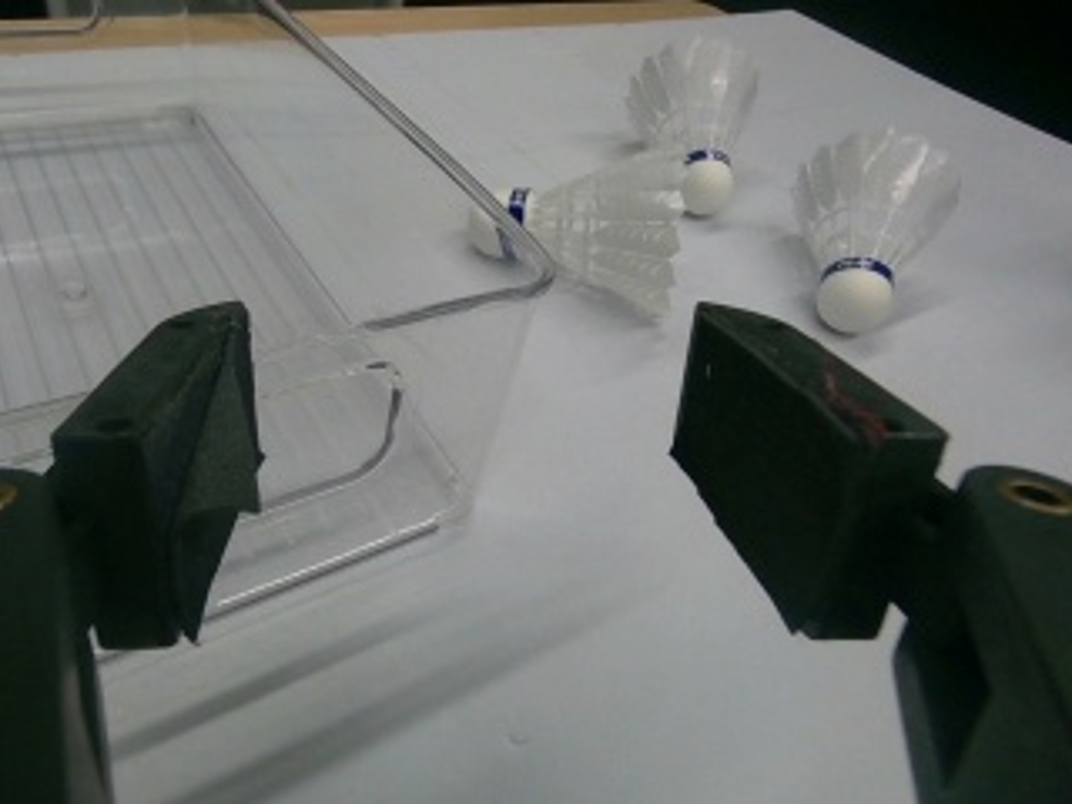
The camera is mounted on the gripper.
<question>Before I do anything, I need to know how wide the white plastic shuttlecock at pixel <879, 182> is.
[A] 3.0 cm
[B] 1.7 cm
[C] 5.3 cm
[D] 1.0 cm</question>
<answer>C</answer>
